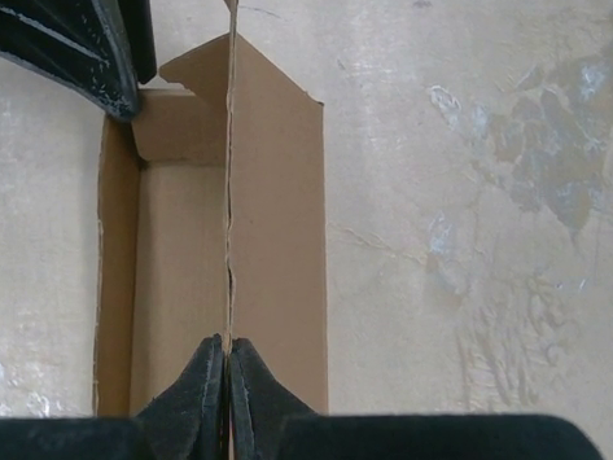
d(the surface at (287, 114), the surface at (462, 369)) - 17.5 centimeters
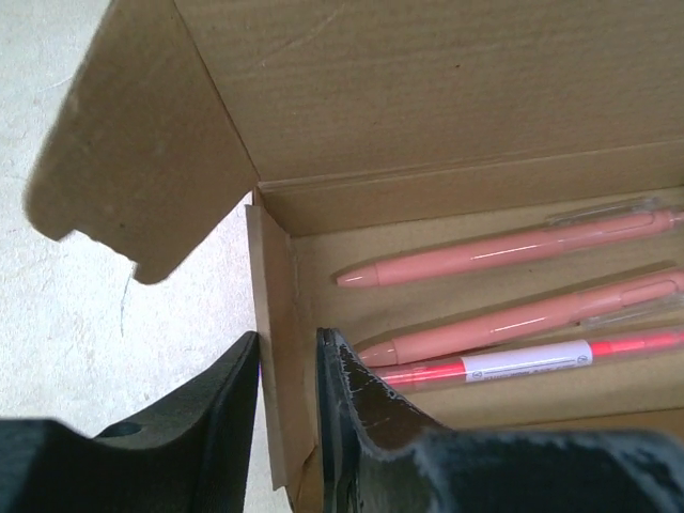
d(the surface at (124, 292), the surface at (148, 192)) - 11.5 centimeters
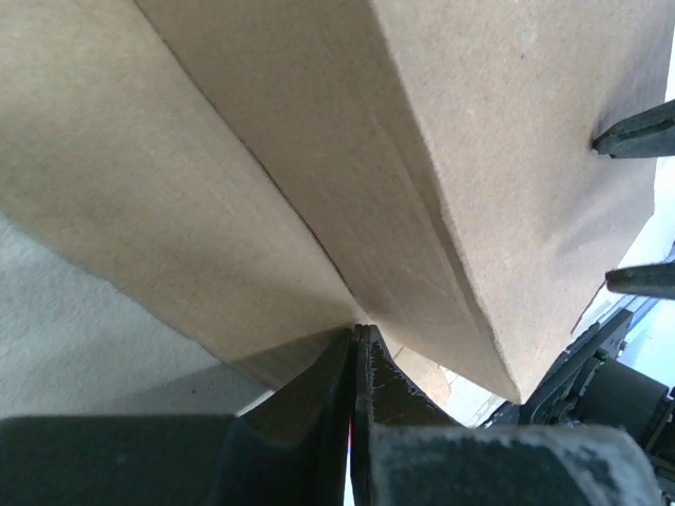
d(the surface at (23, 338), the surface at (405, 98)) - 8.3 centimeters
